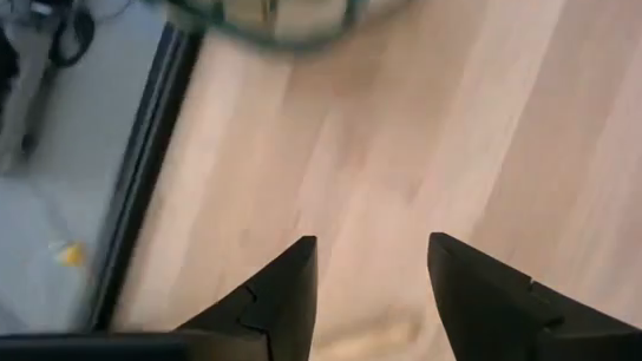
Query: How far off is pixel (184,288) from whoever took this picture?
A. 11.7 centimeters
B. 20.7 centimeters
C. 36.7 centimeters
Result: C.
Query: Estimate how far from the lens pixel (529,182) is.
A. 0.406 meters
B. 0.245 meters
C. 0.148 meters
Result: B.
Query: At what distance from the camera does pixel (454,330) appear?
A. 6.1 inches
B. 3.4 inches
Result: B.
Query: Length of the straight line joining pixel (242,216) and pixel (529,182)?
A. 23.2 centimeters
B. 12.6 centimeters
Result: A.
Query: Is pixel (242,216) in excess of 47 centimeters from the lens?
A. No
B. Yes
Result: A.
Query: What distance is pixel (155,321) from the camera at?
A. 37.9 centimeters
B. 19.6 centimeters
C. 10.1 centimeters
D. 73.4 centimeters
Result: A.
